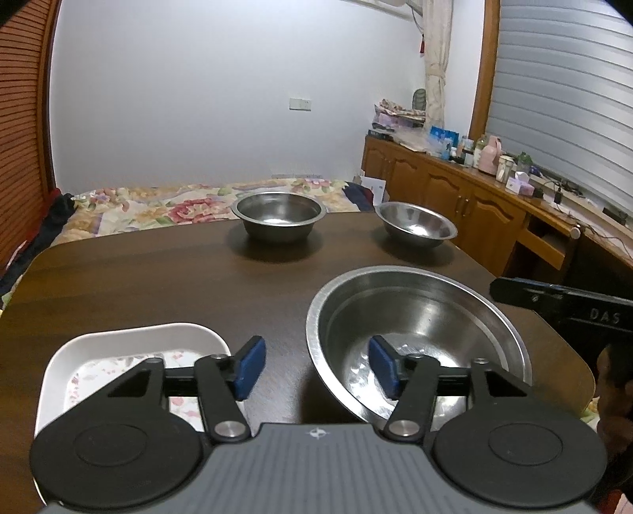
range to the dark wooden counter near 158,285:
11.2 in
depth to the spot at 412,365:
3.8 in
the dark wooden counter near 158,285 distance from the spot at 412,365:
11.0 in
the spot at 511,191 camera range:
46.0 in
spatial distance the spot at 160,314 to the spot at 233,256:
5.0 in
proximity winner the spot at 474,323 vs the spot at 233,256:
the spot at 474,323
